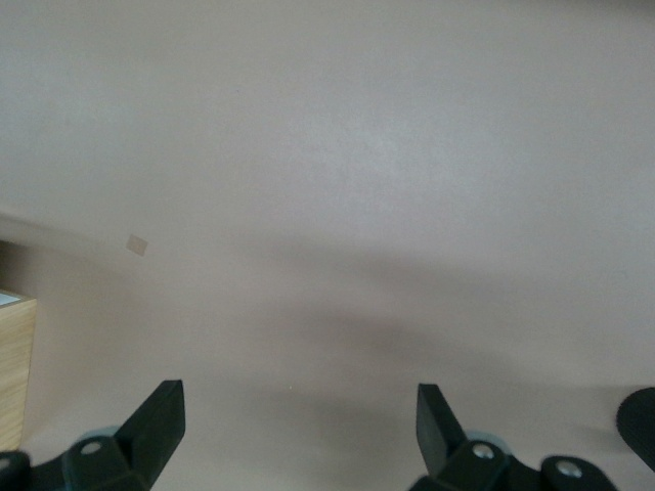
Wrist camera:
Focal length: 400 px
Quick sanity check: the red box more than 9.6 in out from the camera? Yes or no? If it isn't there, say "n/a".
n/a
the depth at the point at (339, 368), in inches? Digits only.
21.8
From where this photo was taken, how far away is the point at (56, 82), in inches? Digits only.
21.9
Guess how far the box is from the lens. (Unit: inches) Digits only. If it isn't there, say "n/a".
22.9
